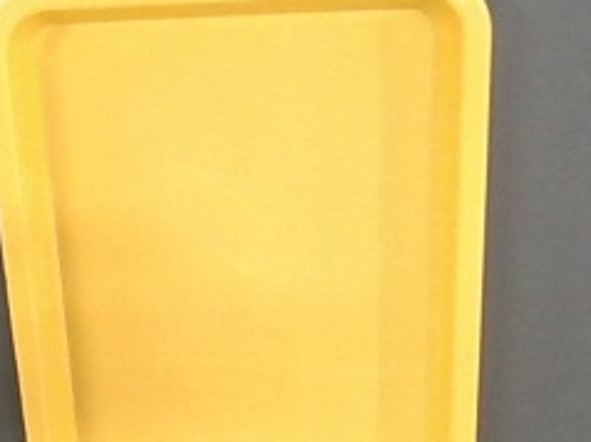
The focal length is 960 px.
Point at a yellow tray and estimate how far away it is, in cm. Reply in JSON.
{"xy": [239, 157], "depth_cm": 54.4}
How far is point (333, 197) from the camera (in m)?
0.55
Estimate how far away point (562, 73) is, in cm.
53.0
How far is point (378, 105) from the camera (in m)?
0.53
